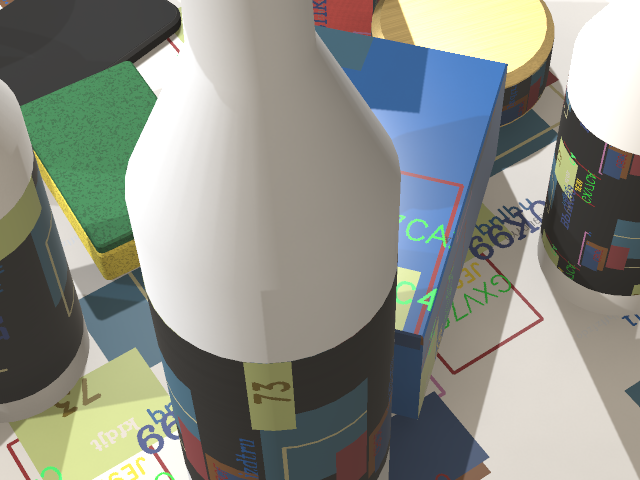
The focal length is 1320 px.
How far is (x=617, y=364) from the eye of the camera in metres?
0.540

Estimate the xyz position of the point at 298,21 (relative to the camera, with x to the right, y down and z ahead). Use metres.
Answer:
(-0.005, -0.050, 0.304)

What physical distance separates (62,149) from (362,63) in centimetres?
13.7

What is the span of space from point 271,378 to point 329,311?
3.2 centimetres

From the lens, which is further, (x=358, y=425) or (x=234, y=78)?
(x=358, y=425)

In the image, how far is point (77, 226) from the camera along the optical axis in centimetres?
57.2

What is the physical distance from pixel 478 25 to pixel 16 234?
0.837 ft

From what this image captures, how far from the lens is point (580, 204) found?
1.676 feet

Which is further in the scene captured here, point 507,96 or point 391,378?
point 507,96

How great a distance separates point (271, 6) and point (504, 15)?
33.7cm

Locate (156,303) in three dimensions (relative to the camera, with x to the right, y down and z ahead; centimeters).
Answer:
(-4.6, 1.8, 37.5)

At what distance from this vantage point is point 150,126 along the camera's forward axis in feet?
1.129

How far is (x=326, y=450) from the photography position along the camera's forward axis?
0.418 m

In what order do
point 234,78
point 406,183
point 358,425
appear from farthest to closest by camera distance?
point 406,183 → point 358,425 → point 234,78

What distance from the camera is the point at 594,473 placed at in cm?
51.1

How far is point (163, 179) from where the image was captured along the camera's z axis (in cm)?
33.7

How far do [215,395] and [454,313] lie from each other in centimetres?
18.8

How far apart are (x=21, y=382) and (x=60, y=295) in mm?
39

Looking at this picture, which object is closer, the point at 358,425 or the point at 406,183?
the point at 358,425

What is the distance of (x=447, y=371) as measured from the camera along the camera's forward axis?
54.0cm

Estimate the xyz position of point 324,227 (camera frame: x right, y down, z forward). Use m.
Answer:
(0.001, -0.003, 0.336)

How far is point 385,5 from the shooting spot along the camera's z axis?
61.8 cm

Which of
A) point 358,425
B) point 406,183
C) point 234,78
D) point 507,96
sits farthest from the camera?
point 507,96
